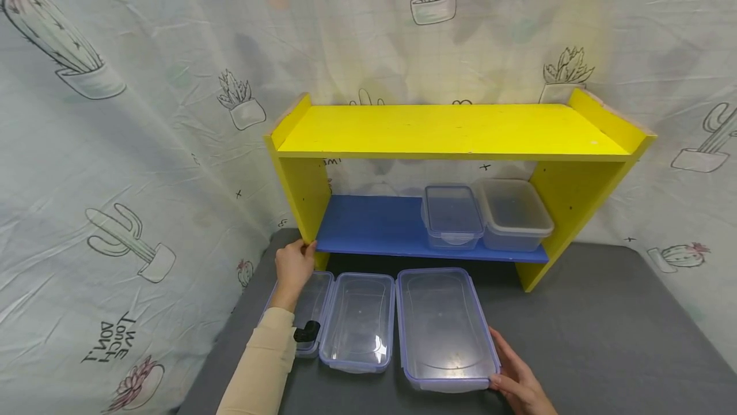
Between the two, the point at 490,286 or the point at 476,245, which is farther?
the point at 490,286

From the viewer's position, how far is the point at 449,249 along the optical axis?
56.9cm

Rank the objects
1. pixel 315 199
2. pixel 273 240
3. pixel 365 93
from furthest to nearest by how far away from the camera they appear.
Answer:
1. pixel 273 240
2. pixel 315 199
3. pixel 365 93

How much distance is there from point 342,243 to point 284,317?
197mm

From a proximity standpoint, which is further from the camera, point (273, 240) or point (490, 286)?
point (273, 240)

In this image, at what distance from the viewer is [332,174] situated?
68.4 cm

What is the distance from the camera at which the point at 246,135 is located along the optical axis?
58.5cm

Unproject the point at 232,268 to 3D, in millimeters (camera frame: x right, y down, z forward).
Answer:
(-321, 154, 616)

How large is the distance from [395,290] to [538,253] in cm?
30.3

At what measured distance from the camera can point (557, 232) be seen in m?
0.52

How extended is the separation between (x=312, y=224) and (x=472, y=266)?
0.43 metres

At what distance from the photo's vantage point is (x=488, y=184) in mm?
595

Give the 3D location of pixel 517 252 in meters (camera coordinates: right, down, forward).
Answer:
(0.298, 0.102, 0.549)

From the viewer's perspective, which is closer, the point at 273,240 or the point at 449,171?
the point at 449,171

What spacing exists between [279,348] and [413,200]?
1.516 ft

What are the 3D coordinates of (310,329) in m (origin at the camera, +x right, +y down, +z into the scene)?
(-0.112, 0.246, 0.489)

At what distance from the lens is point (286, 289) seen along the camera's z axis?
485 mm

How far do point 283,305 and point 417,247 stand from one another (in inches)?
11.56

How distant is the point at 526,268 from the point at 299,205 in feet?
1.92

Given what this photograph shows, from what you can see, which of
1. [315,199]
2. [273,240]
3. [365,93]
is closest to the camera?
[365,93]

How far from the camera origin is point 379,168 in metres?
0.66

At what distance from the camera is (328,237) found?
0.60m

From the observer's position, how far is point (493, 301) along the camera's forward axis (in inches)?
24.39
